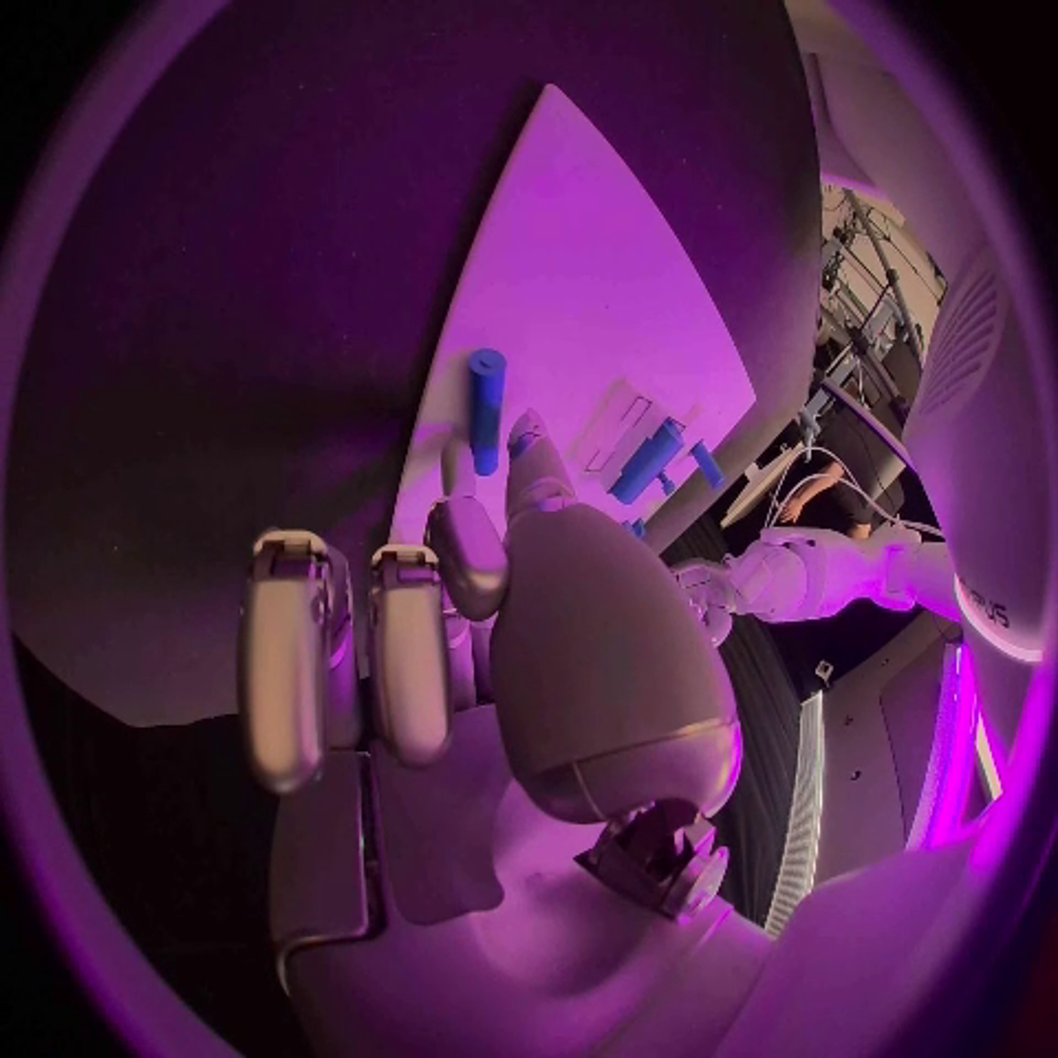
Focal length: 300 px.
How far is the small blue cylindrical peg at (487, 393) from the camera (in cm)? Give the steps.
Actual size ≈ 5.0 cm
Edge pixels: (487, 349), (487, 474)
Size in pixels = 474 − 349 = 125 px
Depth = focal length × actual size ÷ size in pixels = 300 × 5.0 ÷ 125 = 12.0 cm
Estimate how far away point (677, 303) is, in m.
0.134
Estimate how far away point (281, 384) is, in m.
0.081
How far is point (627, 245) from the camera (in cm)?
10.0
